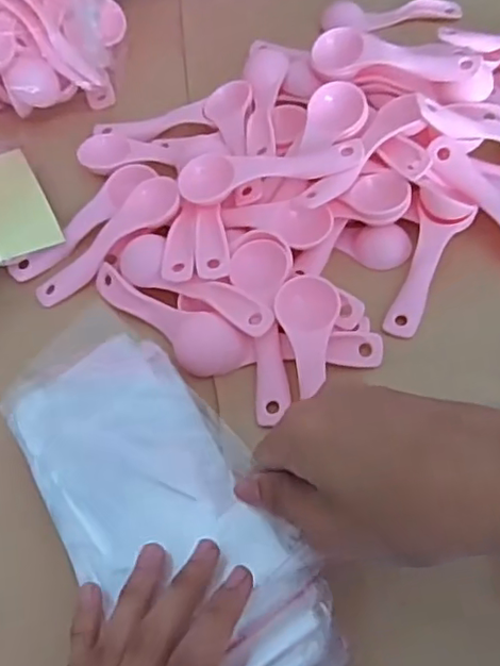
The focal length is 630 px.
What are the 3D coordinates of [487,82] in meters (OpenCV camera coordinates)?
(0.159, -0.164, 0.429)

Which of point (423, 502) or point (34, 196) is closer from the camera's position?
point (423, 502)

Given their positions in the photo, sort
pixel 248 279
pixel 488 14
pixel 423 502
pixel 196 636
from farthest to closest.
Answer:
pixel 488 14, pixel 248 279, pixel 196 636, pixel 423 502

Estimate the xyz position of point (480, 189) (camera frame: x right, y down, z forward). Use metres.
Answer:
(0.140, -0.085, 0.385)

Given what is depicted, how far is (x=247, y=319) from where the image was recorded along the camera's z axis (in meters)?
0.361

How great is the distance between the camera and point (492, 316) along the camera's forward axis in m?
0.364

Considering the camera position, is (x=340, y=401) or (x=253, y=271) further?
(x=253, y=271)

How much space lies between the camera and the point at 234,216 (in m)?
0.398

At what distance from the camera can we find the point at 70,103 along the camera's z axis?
1.662 feet

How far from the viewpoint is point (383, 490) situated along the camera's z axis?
21.2cm

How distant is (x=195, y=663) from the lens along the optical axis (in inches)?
8.99

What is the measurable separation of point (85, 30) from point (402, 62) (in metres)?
0.225

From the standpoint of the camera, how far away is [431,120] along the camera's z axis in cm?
38.4

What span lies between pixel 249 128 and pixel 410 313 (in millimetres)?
165

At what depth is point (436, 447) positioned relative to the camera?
209mm

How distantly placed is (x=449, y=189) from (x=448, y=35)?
6.28 inches

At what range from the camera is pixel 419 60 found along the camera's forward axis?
17.06 inches

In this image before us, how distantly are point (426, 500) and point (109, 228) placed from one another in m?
0.279

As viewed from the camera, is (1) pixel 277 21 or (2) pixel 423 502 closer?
(2) pixel 423 502

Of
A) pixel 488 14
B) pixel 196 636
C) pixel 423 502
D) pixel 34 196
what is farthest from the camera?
pixel 488 14

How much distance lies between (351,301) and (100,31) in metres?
0.300

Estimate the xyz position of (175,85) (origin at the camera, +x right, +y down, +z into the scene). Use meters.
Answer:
(-0.055, -0.184, 0.502)

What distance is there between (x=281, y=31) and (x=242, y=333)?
29.2 centimetres
